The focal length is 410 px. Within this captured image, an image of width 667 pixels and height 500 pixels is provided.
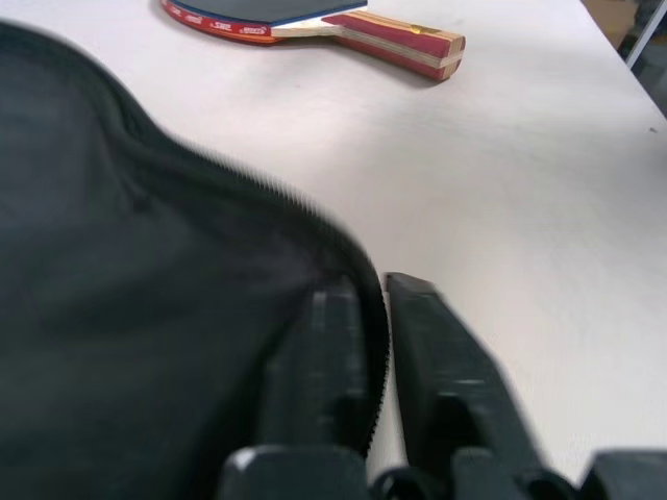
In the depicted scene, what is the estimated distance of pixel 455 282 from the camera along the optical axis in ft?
0.460

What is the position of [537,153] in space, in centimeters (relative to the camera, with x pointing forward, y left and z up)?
(20.8, -10.4, 5.0)

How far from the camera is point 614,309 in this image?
141 millimetres

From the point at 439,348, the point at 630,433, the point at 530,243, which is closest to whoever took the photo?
the point at 439,348

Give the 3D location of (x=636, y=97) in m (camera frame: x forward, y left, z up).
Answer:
(0.268, -0.201, 0.102)

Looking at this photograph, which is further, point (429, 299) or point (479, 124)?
point (479, 124)

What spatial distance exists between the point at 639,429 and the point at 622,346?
0.092ft

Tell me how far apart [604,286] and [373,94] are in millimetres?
151

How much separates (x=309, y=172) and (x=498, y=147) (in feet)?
0.336

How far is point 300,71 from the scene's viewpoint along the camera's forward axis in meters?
0.243

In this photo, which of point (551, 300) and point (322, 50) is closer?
point (551, 300)

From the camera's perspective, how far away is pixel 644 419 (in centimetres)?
11.4

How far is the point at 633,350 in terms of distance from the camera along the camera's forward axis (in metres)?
0.130

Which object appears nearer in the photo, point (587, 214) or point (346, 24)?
point (587, 214)

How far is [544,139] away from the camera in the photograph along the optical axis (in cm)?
21.8

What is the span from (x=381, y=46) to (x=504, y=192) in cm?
13.1

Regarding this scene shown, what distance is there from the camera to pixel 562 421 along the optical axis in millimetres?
112

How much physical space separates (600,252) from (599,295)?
25 mm

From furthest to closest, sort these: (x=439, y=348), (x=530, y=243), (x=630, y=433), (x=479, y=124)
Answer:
(x=479, y=124) > (x=530, y=243) > (x=630, y=433) > (x=439, y=348)

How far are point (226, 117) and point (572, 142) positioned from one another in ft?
0.596

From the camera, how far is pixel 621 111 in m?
0.250

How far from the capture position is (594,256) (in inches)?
6.27

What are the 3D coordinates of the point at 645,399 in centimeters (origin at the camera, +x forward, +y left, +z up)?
(11.9, -9.2, -4.3)
